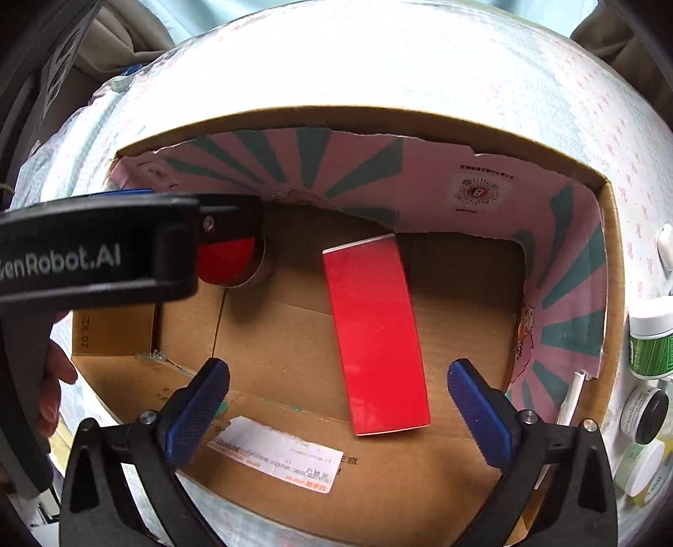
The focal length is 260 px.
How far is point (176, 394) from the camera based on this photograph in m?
0.077

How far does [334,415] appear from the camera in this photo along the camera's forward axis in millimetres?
164

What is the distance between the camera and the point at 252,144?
4.47 inches

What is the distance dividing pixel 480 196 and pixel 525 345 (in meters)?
0.091

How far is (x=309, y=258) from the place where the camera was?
17.9 centimetres

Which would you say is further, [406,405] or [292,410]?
[292,410]

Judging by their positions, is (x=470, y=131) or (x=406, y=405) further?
(x=406, y=405)

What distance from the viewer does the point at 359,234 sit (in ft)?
0.559

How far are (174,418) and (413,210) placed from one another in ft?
0.480

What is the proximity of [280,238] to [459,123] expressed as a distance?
0.143 m

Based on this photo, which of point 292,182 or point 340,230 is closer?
point 292,182

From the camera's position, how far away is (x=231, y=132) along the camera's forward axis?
104 mm

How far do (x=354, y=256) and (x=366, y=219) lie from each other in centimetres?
4.8

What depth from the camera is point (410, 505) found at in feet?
0.266

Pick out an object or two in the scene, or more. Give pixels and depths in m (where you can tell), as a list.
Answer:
- green-and-white jar (652, 341)
- white-lidded jar (642, 467)
- red can (227, 261): 0.140 m
- flat red rectangular box (377, 337): 0.126 m
- black-lidded jar (644, 415)
- white stick (572, 396)

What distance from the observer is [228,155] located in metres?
0.126

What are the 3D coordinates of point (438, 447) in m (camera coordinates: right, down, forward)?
(0.061, 0.095, 0.126)

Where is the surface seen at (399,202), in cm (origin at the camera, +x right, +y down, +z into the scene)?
(3.4, -4.6, 13.0)
